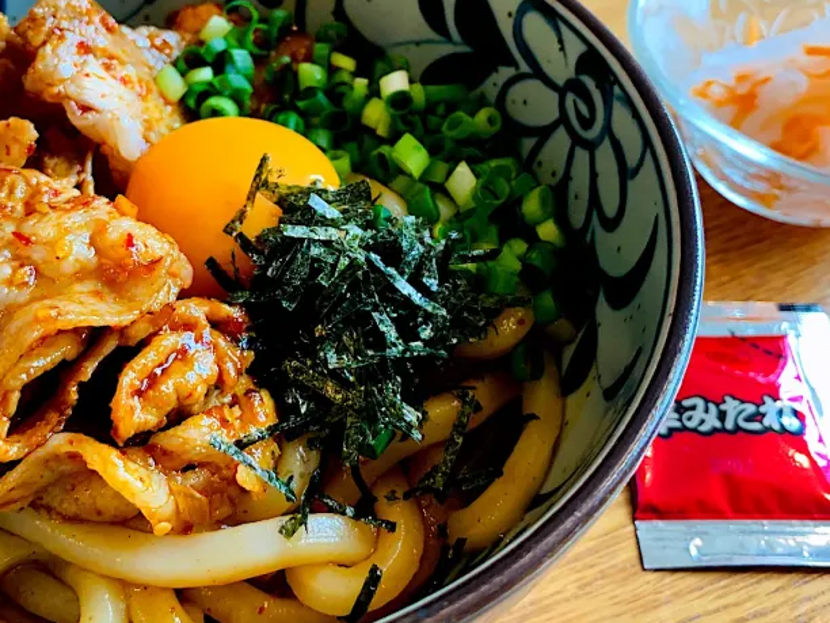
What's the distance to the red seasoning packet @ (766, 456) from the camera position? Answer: Approximately 24.1 centimetres.
